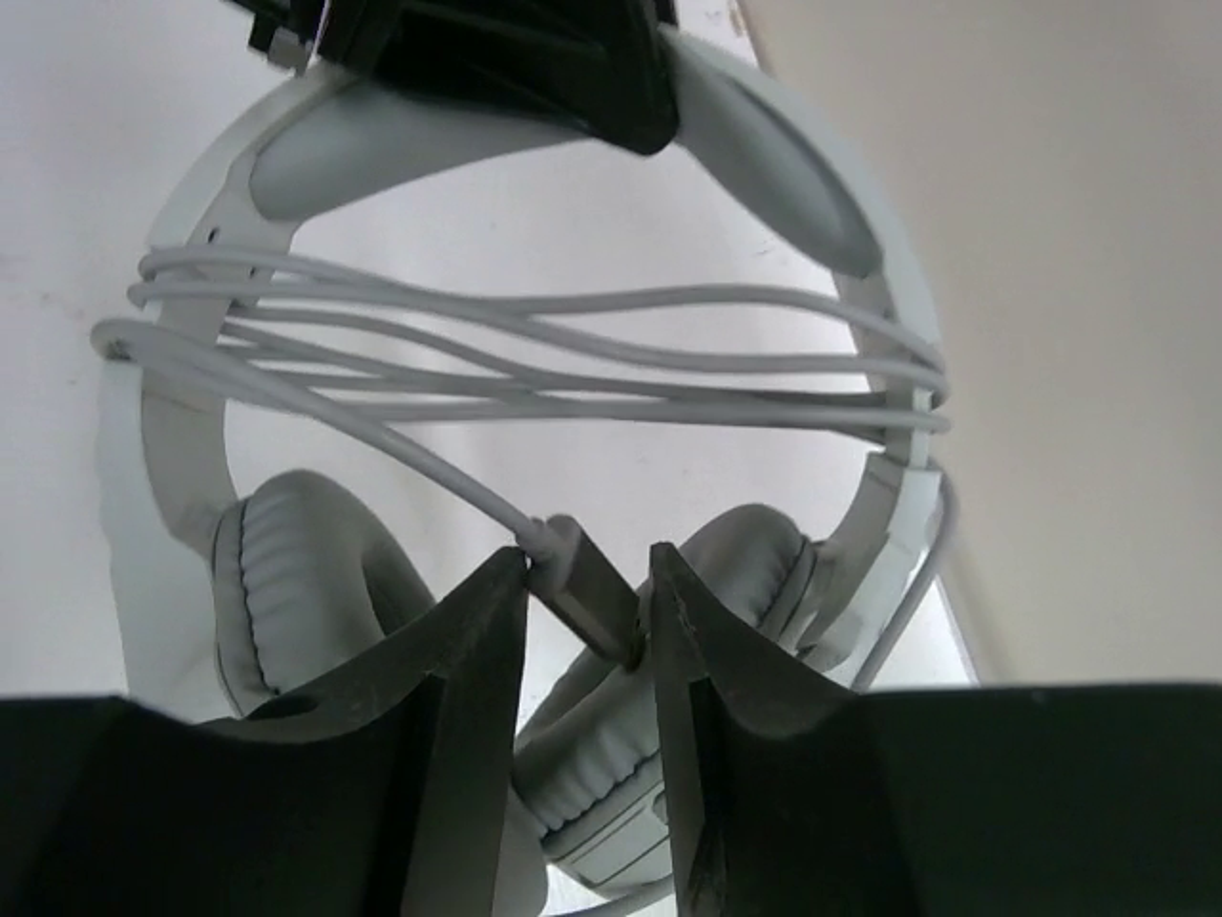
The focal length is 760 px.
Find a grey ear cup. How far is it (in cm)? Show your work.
Location: (312, 577)
Endpoints: (217, 626), (381, 525)
Span in pixels = √((381 - 217)² + (626 - 525)²) = 193 px
Real span ≈ 4.1 cm
Depth = focal length × real span / span in pixels = 760 × 4.1 / 193 = 16.1 cm
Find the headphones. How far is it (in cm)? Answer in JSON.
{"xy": [252, 593], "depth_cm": 14.9}
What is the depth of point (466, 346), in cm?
51.8
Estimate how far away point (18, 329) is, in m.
0.440
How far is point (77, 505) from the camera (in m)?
0.429
